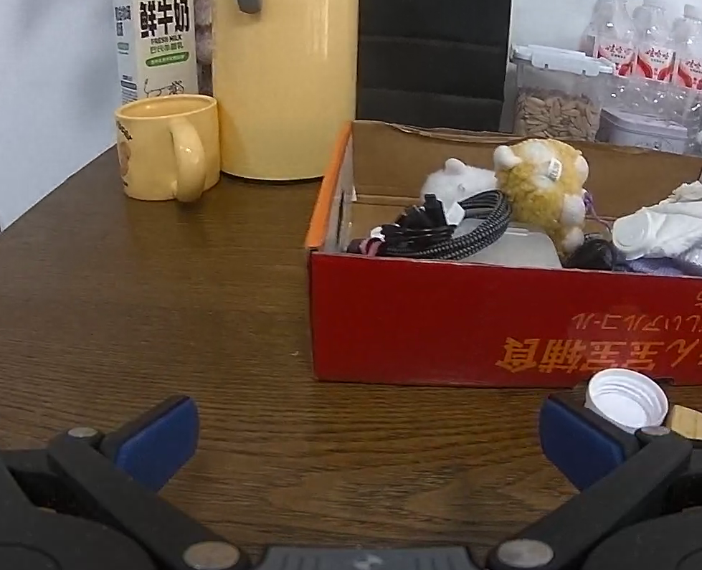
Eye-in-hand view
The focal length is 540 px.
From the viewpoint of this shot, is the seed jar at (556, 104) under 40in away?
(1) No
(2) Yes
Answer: (2)
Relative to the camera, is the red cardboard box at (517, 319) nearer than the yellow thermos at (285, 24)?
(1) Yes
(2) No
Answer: (1)
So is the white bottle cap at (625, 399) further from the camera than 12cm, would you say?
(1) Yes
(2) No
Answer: (1)
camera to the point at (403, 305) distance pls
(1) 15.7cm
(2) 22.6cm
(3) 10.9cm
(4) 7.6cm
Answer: (2)
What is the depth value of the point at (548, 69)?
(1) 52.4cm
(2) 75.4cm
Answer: (1)
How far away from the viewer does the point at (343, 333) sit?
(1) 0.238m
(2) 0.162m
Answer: (1)
